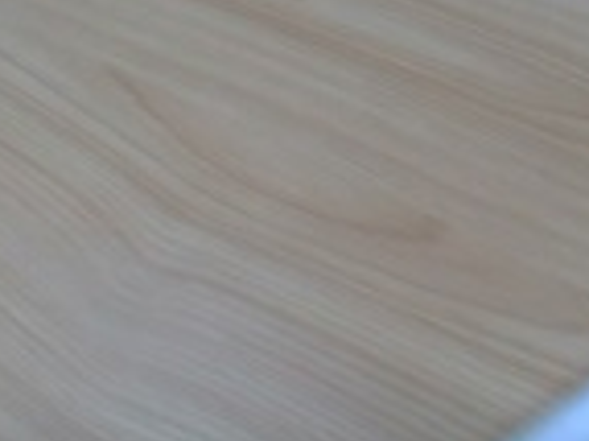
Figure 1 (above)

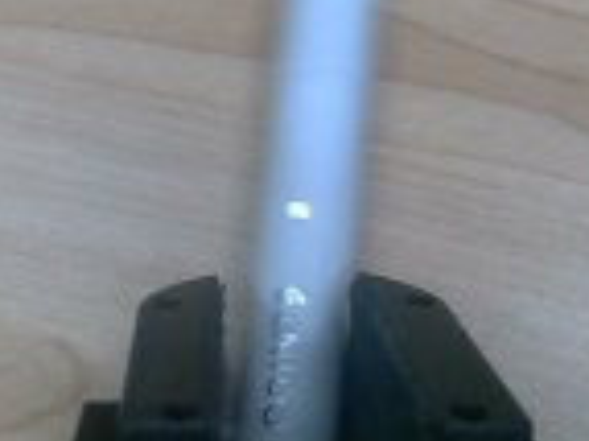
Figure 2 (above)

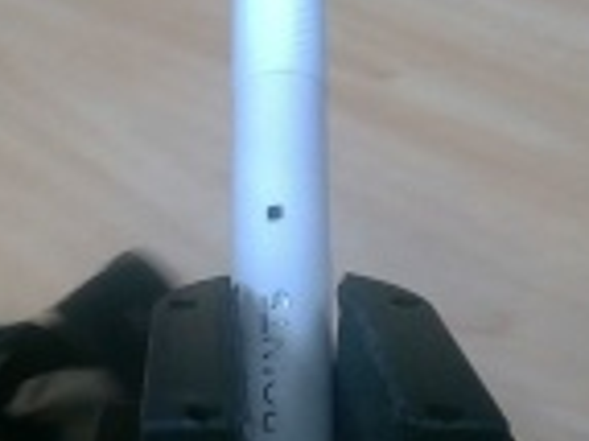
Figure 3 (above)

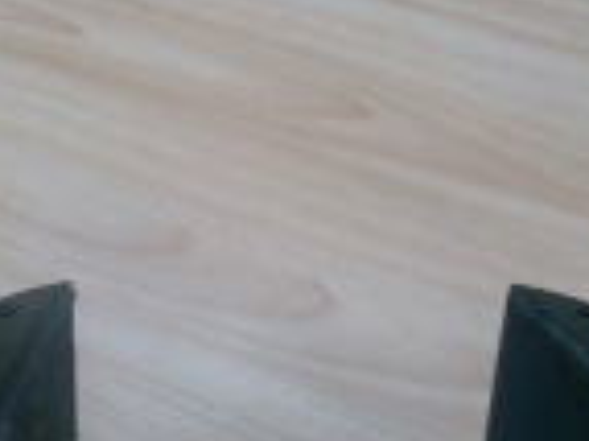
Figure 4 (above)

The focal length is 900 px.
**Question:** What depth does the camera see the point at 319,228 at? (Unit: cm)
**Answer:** 23.9 cm

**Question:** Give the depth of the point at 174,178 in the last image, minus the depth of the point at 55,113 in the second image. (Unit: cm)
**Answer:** 12.4 cm

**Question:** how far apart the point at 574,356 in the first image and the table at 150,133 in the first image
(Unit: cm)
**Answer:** 11.4 cm

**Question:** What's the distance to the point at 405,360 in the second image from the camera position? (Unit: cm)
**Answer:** 8.1 cm

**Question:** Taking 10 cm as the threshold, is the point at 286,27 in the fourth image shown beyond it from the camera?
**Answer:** yes

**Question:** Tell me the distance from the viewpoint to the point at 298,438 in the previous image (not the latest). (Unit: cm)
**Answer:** 9.7 cm

